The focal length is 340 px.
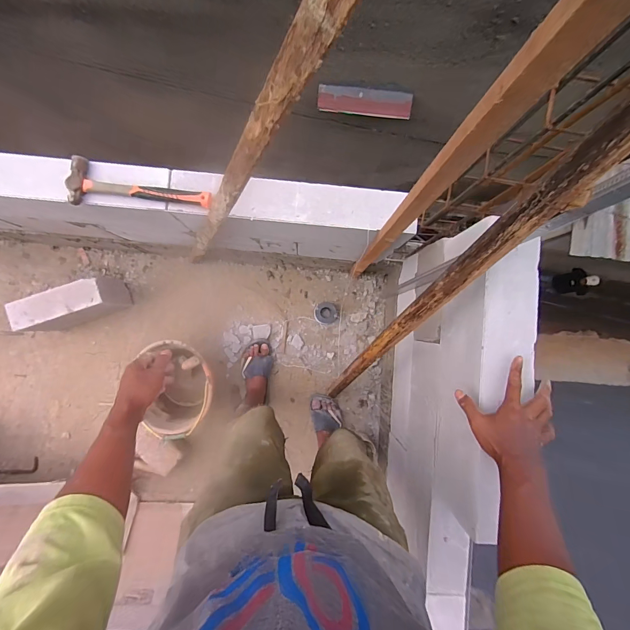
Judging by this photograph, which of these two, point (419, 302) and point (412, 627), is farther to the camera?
point (419, 302)

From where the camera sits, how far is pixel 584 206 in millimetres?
390

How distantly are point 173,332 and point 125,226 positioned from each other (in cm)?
48.6

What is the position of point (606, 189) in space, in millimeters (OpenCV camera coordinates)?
(304, -130, 363)

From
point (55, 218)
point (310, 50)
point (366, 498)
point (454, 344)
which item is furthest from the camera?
point (55, 218)

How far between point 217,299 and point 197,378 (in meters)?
0.334

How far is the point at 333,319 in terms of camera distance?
138.2 centimetres

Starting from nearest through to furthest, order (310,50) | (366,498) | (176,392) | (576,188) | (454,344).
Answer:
1. (310,50)
2. (576,188)
3. (366,498)
4. (454,344)
5. (176,392)

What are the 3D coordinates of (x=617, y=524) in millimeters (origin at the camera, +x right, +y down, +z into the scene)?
(1046, 726, 1182)

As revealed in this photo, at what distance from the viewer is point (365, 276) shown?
141.5 centimetres

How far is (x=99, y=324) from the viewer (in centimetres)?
140.0

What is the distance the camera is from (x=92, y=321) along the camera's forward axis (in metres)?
1.392

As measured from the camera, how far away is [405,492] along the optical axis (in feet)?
3.366

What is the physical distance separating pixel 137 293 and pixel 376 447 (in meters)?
1.152

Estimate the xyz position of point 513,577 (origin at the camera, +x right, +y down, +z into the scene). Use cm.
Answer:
(23.8, 31.5, 40.9)

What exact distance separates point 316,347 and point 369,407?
324mm

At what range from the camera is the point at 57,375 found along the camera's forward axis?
1.382 metres

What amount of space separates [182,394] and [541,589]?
1263mm

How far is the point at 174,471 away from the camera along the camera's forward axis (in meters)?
1.383

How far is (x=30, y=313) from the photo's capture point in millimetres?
1167

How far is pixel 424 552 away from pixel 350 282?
0.923 metres

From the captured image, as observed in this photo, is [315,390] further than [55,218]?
Yes
